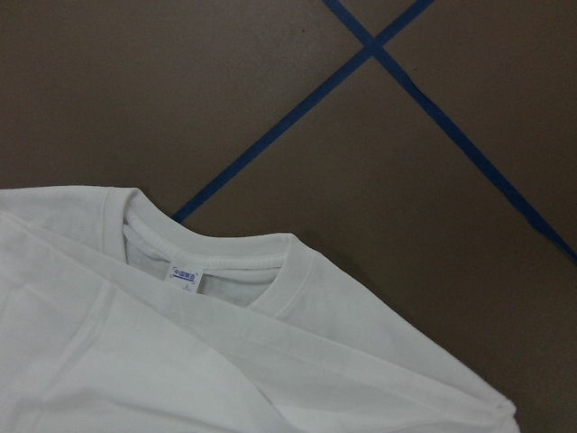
How far does the camera sit from the point at (345,132)? Answer: From the lens, the point at (345,132) is about 34.4 centimeters away.
how far apart the point at (25,409) and the point at (560,400) Answer: The point at (560,400) lies at a distance from the point at (25,409) of about 42.1 centimeters.
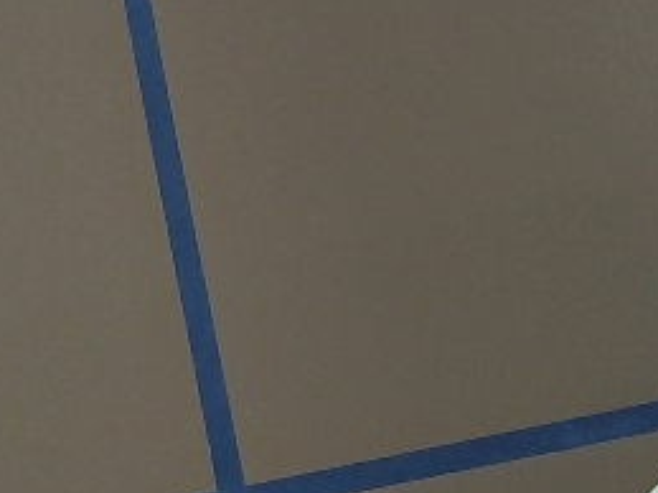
How far does the camera sit from the point at (603,321)? Answer: From the lens, the point at (603,321) is about 41.7 centimeters away.
how far apart the point at (603,321) and the point at (100,95) Answer: The point at (100,95) lies at a distance from the point at (603,321) of about 20.1 centimeters.
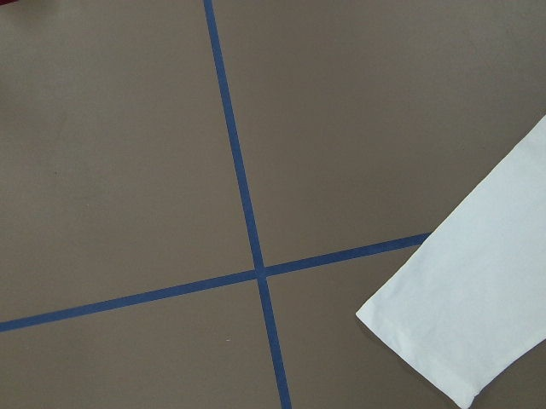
How far does the camera sit from the point at (178,211)? Answer: From the lens, the point at (178,211) is about 43.4 centimeters away.
how far apart the point at (244,270) and the point at (178,211) Answer: The point at (178,211) lies at a distance from the point at (244,270) of about 9.7 centimeters.
